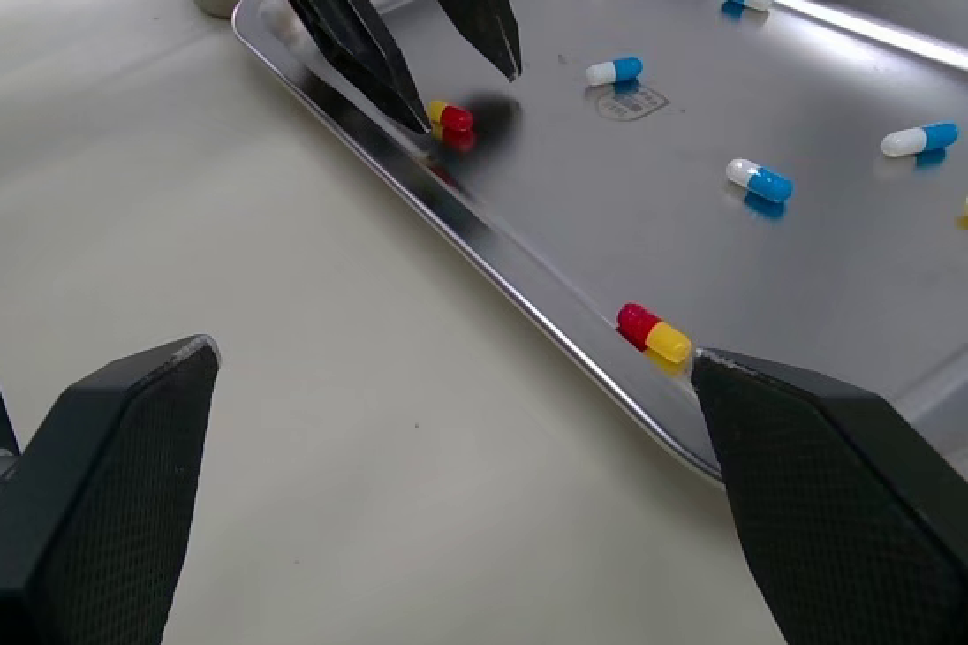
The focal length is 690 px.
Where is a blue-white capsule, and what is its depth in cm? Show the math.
Pixel: (765, 182)
Endpoints: (727, 164), (789, 195)
Apparent size = √((789 − 727)² + (195 − 164)²) = 69 px
Real size ≈ 2.0 cm
Distance from the camera = focal length × real size / apparent size = 690 × 2.0 / 69 = 20.0 cm
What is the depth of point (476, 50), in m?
0.28
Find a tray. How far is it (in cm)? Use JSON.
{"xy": [589, 200], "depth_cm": 21.4}
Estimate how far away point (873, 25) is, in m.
0.25
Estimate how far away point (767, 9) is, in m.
0.27
